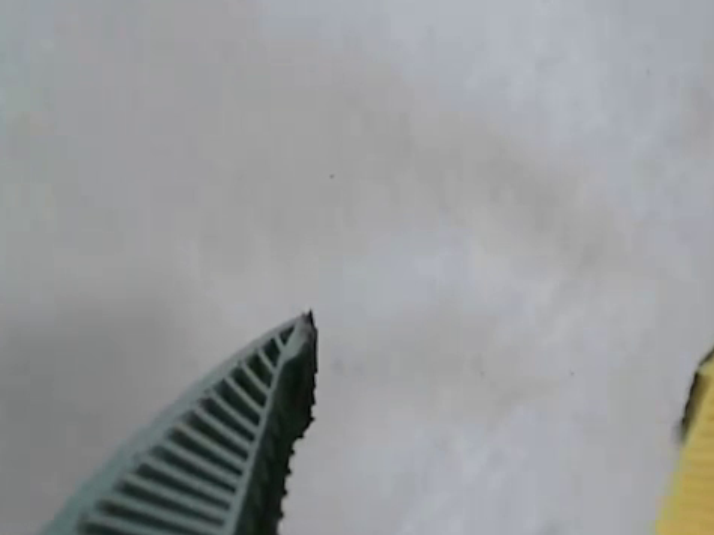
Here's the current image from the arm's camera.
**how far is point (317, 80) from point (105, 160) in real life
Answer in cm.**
5 cm

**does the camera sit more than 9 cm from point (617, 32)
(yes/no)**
yes

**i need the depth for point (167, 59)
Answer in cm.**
16 cm

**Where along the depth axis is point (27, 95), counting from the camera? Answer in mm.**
165 mm

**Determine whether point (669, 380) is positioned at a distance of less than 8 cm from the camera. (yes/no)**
no

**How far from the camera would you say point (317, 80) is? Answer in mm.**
158 mm

